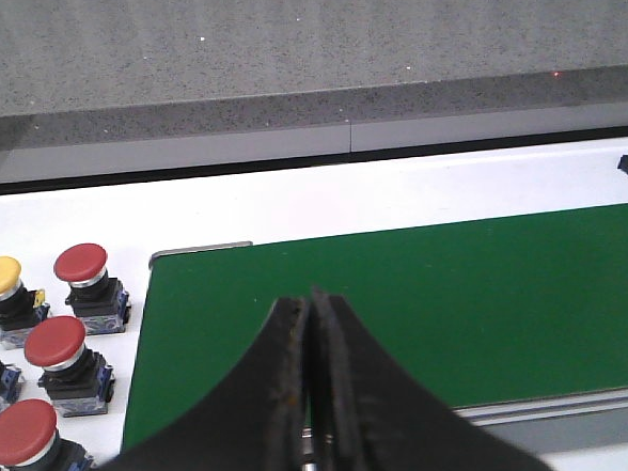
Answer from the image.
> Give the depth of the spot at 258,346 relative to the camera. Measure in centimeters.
about 9.3 centimeters
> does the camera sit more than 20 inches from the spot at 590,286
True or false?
false
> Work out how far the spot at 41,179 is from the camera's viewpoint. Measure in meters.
about 0.580 meters
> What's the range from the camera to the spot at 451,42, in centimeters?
about 58.8 centimeters
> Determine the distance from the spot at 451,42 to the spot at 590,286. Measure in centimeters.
about 34.2 centimeters
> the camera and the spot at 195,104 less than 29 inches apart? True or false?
true
